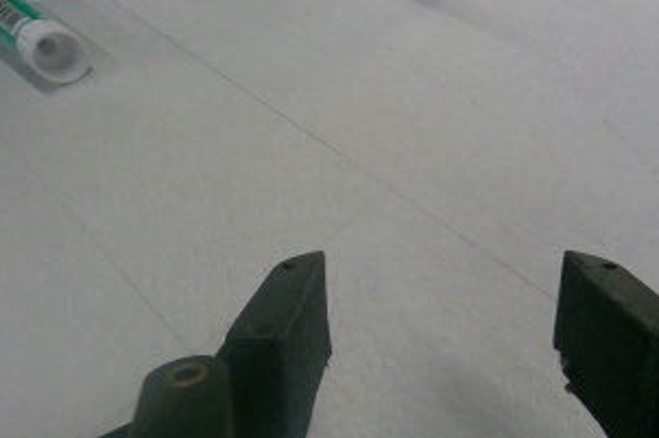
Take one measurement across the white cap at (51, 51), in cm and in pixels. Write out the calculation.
Physical span ≈ 2.3 cm
Opposite edges: (34, 69), (69, 33)
Span in pixels = √((69 − 34)² + (69 − 33)²) = 50 px
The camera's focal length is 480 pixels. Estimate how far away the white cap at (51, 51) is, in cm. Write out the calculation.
Depth = focal length × physical span / span in pixels = 480 × 2.3 / 50 = 22.1 cm
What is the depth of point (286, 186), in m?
0.189
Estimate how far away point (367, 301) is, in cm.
16.0
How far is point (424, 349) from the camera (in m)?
0.150
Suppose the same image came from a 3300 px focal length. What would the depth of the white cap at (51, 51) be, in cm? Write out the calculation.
Depth = focal length × physical span / span in pixels = 3300 × 2.3 / 50 = 151.8 cm
